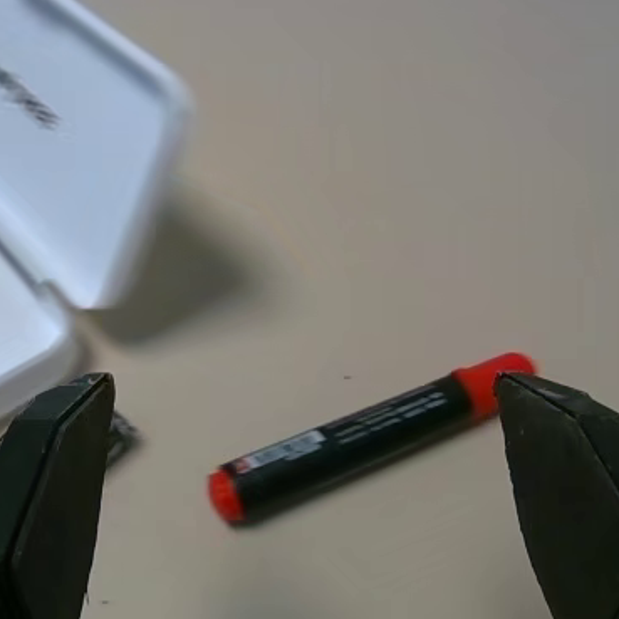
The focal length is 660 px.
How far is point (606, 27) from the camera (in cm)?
40.7
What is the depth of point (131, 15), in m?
0.389
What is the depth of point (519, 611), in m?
0.190
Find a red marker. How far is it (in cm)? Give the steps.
Location: (356, 433)
Edges: (361, 410), (385, 464)
Size in pixels = sqrt((385 - 361)^2 + (464 - 410)^2) = 59 px
Real size: about 1.9 cm
Distance from the camera = focal length * real size / size in pixels = 660 * 1.9 / 59 = 21.3 cm
